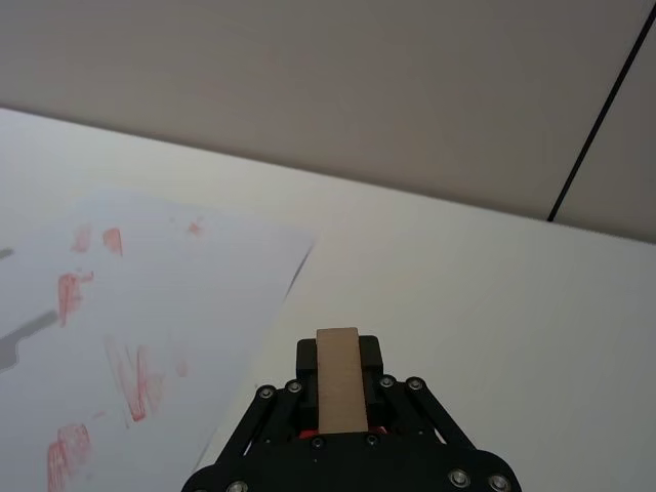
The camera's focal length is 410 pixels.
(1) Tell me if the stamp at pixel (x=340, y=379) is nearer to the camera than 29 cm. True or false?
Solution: true
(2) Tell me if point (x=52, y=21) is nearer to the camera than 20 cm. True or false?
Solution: false
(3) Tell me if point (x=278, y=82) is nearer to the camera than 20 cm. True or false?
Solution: false
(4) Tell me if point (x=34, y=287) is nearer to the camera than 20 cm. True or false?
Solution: false
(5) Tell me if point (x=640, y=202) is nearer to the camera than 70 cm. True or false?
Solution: true
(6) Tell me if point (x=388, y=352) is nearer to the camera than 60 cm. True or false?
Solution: true
